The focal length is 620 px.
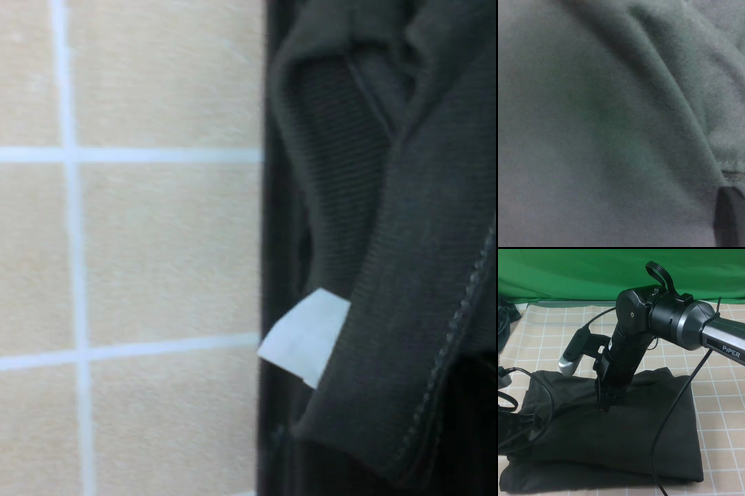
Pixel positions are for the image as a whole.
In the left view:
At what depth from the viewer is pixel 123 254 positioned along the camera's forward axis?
119 millimetres

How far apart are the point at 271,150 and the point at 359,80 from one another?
0.024 meters

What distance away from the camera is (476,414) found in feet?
0.317

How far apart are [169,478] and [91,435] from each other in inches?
0.82

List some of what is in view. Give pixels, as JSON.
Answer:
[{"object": "ribbed collar", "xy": [414, 275]}]

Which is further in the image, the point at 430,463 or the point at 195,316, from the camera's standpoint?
the point at 195,316

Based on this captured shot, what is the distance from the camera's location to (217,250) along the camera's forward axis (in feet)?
0.410

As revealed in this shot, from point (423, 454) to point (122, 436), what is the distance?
0.204 ft

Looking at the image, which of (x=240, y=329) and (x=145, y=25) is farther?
(x=240, y=329)

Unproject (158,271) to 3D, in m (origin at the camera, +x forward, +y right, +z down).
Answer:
(0.122, -0.018, 0.005)

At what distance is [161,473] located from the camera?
13.4 centimetres

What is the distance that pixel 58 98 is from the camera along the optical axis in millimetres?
109

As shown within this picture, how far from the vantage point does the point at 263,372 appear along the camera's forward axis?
0.440 feet

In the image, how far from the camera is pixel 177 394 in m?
0.131

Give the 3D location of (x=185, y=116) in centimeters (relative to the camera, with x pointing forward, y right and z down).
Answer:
(11.6, -1.2, -2.4)

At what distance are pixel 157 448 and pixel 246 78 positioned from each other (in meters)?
0.079

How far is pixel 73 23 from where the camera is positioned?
0.349 feet
